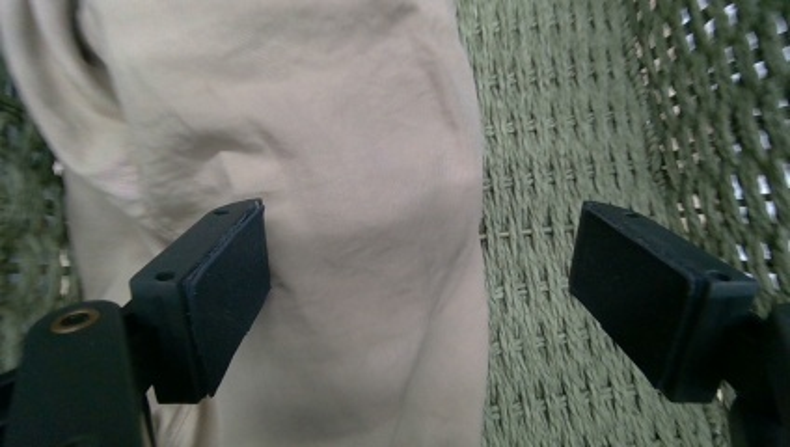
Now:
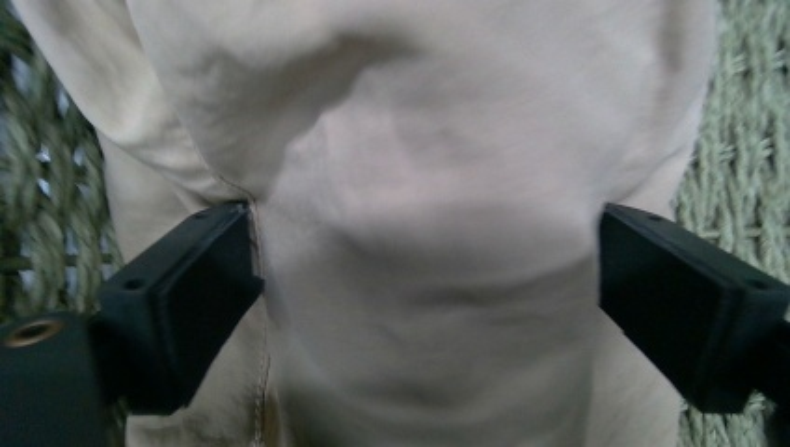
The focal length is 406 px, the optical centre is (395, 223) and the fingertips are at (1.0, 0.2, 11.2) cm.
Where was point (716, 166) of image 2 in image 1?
[503, 190]
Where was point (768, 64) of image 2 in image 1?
[524, 128]
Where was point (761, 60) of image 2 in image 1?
[520, 125]
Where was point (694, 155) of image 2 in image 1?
[489, 184]
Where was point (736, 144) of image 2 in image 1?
[513, 176]
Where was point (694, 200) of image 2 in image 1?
[492, 212]
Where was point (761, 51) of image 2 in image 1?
[520, 120]
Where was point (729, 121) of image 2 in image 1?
[508, 162]
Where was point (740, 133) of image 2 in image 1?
[514, 169]
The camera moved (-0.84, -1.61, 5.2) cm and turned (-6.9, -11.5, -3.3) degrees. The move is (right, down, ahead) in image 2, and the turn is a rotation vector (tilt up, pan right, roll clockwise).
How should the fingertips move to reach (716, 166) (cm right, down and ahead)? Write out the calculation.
Match in image 1: (503, 190)
Lens distortion: small
Corrected for the turn = (503, 190) rotated by (6.9, 11.5, 3.3) degrees = (603, 145)
Parallax in x = 603 − 716 = -113 px
Pixels from centre = 603 − 395 = 208 px
Depth = (focal length × move right − pixels from centre × move ahead) ÷ parallax = (406 × (-0.84) − 208 × 5.2) ÷ (-113) = (-341.04 − 1081.6) ÷ (-113) = -1422.64 ÷ (-113) = 12.6 cm
Right of the camera = (x − centre x) × depth ÷ focal length = (716 − 395) × 12.6 ÷ 406 = 10.0 cm
Down from the camera = (y − centre y) × depth ÷ focal length = (166 − 223) × 12.6 ÷ 406 = -1.8 cm
Offset = (right, down, depth) − fingertips = (10.0, -1.8, 12.6) − (1.0, 0.2, 11.2) = (9.0, -2.0, 1.4) cm
Is that point where the fingertips would close? no
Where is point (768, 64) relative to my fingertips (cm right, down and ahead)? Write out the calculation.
Match in image 1: (524, 128)
Lens distortion: small
Corrected for the turn = (524, 128) rotated by (6.9, 11.5, 3.3) degrees = (636, 74)
Parallax in x = 636 − 768 = -132 px
Pixels from centre = 636 − 395 = 241 px
Depth = (focal length × move right − pixels from centre × move ahead) ÷ parallax = (406 × (-0.84) − 241 × 5.2) ÷ (-132) = (-341.04 − 1253.2) ÷ (-132) = -1594.24 ÷ (-132) = 12.1 cm
Right of the camera = (x − centre x) × depth ÷ focal length = (768 − 395) × 12.1 ÷ 406 = 11.1 cm
Down from the camera = (y − centre y) × depth ÷ focal length = (64 − 223) × 12.1 ÷ 406 = -4.7 cm
Offset = (right, down, depth) − fingertips = (11.1, -4.7, 12.1) − (1.0, 0.2, 11.2) = (10.1, -4.9, 0.9) cm
Is that point where the fingertips would close? no
